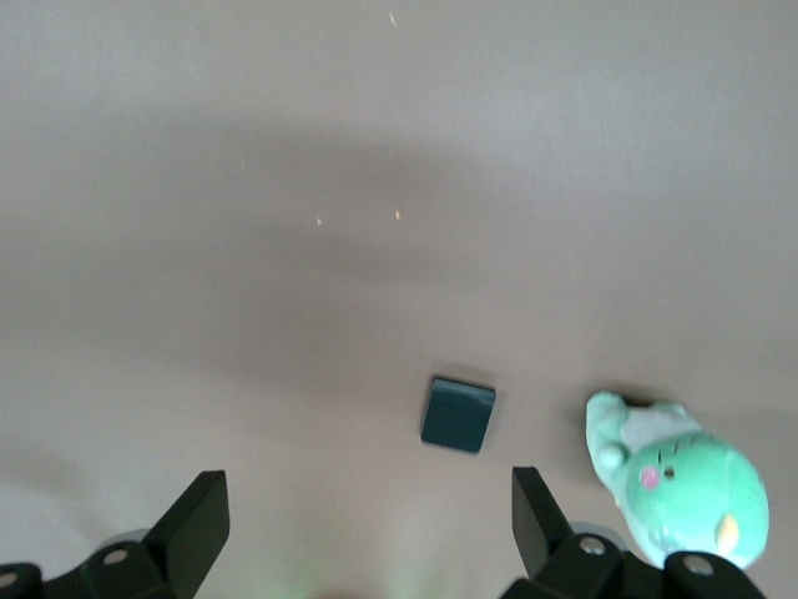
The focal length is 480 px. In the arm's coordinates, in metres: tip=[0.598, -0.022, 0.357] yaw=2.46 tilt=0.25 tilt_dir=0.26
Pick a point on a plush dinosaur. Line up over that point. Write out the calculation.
Plush dinosaur: at (688, 493)
Spot straight below the gripper: (439, 251)
Gap right in the picture ≈ 0.207 m
Gap up in the picture ≈ -0.150 m
Picture right, in the arm's axes = (cos(yaw), sin(yaw)) = (cos(2.46), sin(2.46)) = (-0.777, 0.630)
Picture up, in the arm's axes = (-sin(yaw), cos(yaw)) = (-0.630, -0.777)
Move = gap right × picture right + gap up × picture up = 0.207 × (-0.777, 0.630) + (-0.150) × (-0.630, -0.777) = (-0.066, 0.247) m
Goal = tip + move = (0.598, -0.022) + (-0.066, 0.247) = (0.532, 0.225) m
Length of the move = √((-0.066)² + 0.247²) = 0.256 m
Lined up to begin with (within 0.02 m)? 0.256 ≥ 0.02, so no
